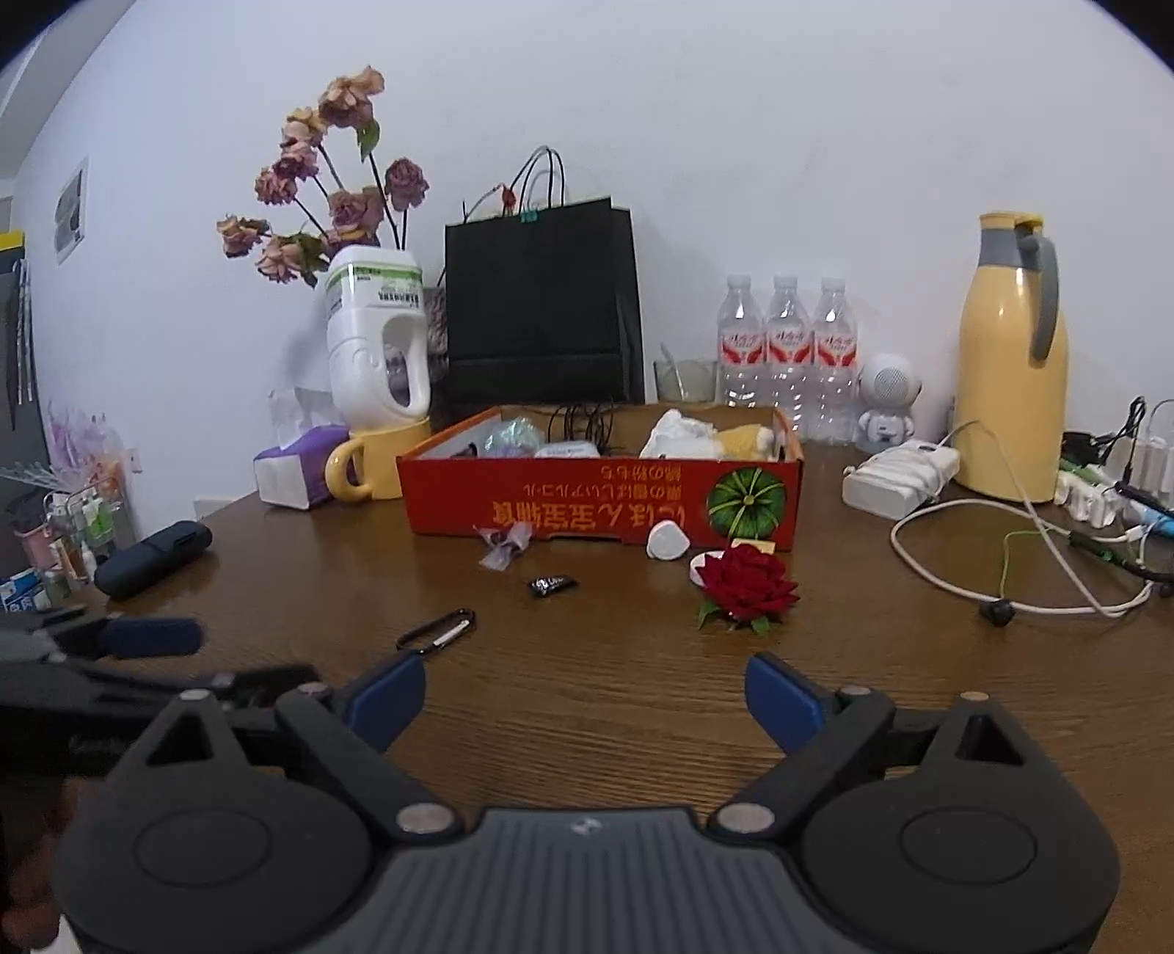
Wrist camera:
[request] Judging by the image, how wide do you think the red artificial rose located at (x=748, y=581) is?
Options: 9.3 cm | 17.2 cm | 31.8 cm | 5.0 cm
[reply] 5.0 cm
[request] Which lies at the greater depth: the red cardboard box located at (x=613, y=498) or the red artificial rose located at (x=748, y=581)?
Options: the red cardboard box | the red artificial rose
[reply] the red cardboard box
